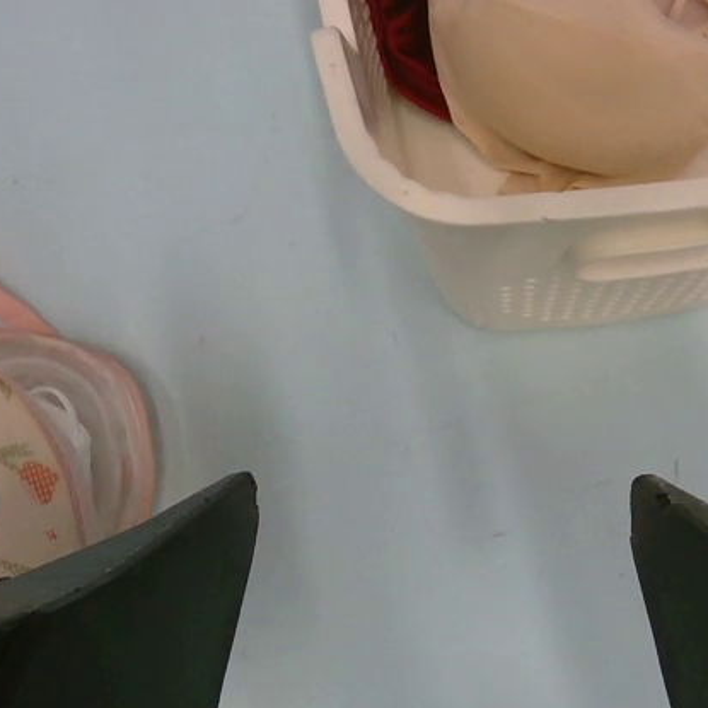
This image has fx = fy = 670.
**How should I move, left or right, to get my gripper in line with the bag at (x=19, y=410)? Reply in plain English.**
Relative to the gripper, the bag at (x=19, y=410) is on the left.

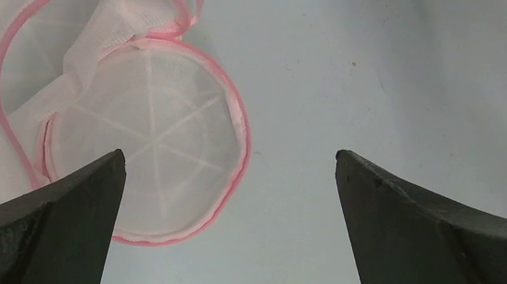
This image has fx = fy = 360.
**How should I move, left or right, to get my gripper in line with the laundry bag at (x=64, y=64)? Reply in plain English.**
Relative to the gripper, the laundry bag at (x=64, y=64) is on the left.

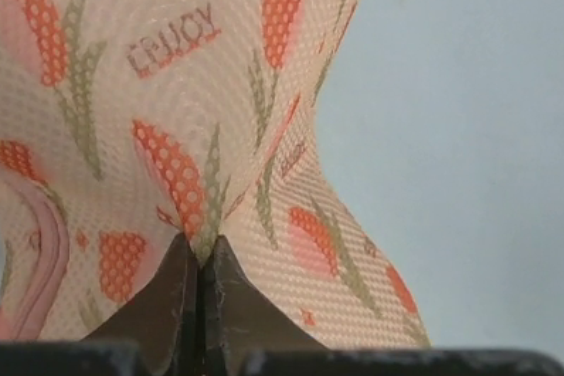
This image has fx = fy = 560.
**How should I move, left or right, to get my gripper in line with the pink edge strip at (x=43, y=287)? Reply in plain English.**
Relative to the gripper, the pink edge strip at (x=43, y=287) is on the left.

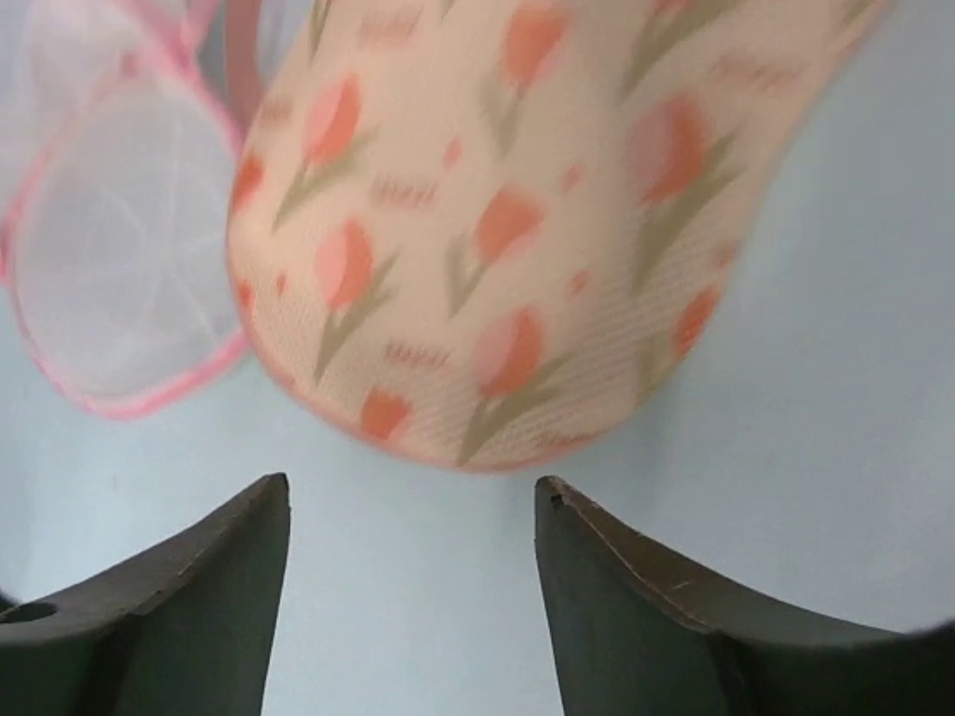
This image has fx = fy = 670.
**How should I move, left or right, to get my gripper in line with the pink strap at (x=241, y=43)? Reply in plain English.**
Relative to the gripper, the pink strap at (x=241, y=43) is on the left.

